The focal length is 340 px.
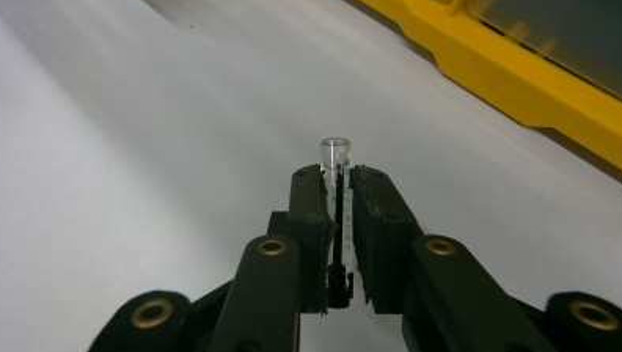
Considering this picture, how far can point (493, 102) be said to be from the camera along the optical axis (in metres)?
0.164

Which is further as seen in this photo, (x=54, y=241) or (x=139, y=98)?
(x=139, y=98)

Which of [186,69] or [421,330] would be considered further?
[186,69]

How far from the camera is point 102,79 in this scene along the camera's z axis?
7.04 inches

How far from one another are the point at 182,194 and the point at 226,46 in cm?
8.9

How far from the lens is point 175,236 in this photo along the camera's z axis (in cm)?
14.1

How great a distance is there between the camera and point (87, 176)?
0.154m

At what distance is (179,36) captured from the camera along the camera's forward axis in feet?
0.630

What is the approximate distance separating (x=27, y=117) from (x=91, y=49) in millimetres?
50

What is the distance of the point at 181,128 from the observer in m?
0.165

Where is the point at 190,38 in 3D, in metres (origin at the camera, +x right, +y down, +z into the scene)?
(-0.068, -0.078, 0.191)

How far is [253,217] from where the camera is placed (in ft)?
0.473

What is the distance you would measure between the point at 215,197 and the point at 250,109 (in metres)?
0.048

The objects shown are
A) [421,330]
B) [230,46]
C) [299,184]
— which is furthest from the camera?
[230,46]

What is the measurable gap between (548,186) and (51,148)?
22.9 centimetres

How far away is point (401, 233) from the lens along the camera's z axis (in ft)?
0.241

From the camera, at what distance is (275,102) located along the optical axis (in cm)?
17.0

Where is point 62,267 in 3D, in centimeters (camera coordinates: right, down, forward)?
(-10.0, 3.7, 13.6)

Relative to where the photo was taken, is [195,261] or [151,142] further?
[151,142]

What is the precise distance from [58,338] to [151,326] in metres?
0.105

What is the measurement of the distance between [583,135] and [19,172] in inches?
9.79

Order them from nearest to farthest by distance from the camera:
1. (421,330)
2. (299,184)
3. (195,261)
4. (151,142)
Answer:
(421,330) → (299,184) → (195,261) → (151,142)

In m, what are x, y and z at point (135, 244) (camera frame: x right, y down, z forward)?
(-0.072, 0.028, 0.140)
